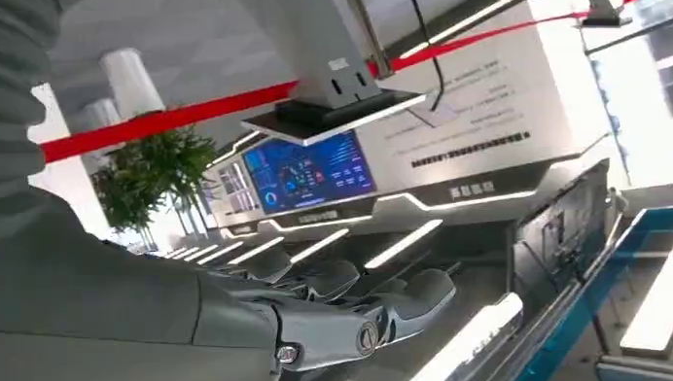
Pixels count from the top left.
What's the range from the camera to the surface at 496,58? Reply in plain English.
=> The depth is 5.30 metres.
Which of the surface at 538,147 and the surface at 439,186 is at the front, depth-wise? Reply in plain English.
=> The surface at 538,147 is nearer the lens.
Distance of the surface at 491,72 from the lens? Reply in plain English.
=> Around 5.40 metres.
